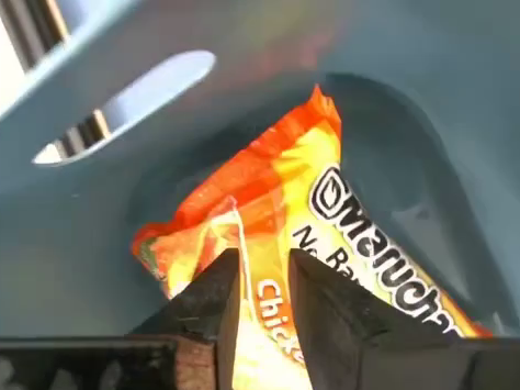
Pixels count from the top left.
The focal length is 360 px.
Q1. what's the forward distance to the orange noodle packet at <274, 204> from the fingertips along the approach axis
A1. Roughly 3.0 cm

